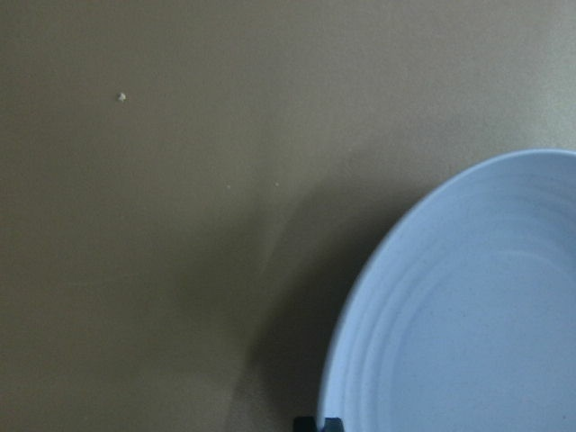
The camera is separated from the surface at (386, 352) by 17.6 centimetres.
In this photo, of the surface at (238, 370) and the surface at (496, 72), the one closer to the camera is the surface at (238, 370).
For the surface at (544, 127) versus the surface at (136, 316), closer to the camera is the surface at (136, 316).
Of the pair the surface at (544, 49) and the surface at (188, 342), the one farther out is the surface at (544, 49).
